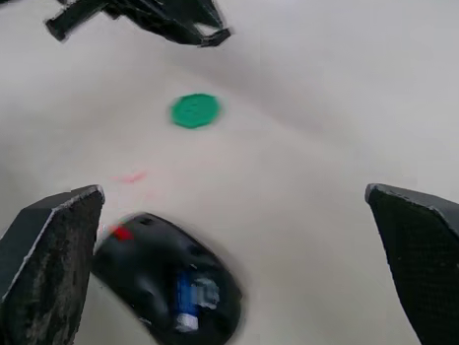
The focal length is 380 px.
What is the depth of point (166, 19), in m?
0.202
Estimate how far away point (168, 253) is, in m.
0.229
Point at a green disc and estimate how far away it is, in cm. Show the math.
Pixel: (193, 111)
Edge pixels: (171, 110), (219, 110)
Apparent size = 219 - 171 = 48 px
Physical size ≈ 4.5 cm
Distance = focal length × physical size / apparent size = 380 × 4.5 / 48 = 35.6 cm
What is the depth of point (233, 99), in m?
0.366
